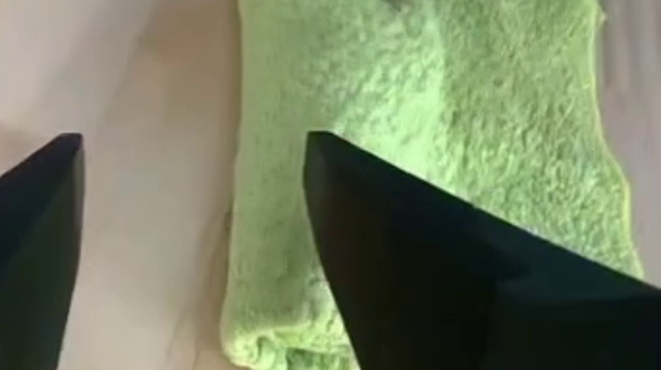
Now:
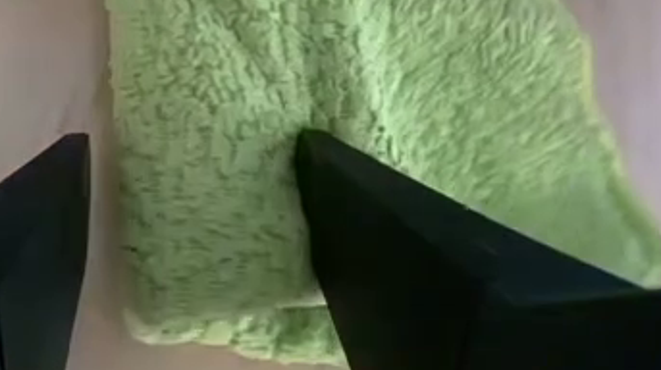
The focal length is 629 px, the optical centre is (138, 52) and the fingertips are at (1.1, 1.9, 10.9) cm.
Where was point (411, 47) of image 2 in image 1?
[478, 177]
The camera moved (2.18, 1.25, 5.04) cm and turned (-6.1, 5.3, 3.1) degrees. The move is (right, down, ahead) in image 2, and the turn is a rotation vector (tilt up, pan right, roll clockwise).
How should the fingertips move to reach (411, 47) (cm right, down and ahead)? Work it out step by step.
Same point in image 1: (478, 177)
Lens distortion: small
Without the rotation = (478, 177) rotated by (6.1, -5.3, -3.1) degrees = (406, 89)
Parallax in y = 89 - 47 = 42 px
Pixels from centre = 89 - 52 = 37 px
Depth = (focal length · move down - pixels from centre · move ahead) / parallax = (629 · 1.25 - 37 · 5.04) / 42 = (786.25 - 186.48) / 42 = 599.77 / 42 = 14.3 cm
Right of the camera = (x - centre x) · depth / focal length = (411 - 138) · 14.3 / 629 = 6.2 cm
Down from the camera = (y - centre y) · depth / focal length = (47 - 52) · 14.3 / 629 = -0.1 cm
From the fingertips = (right, down, depth) - fingertips = (6.2, -0.1, 14.3) - (1.1, 1.9, 10.9) = (5.1, -2.0, 3.4) cm
Is that point where the fingertips would close? no
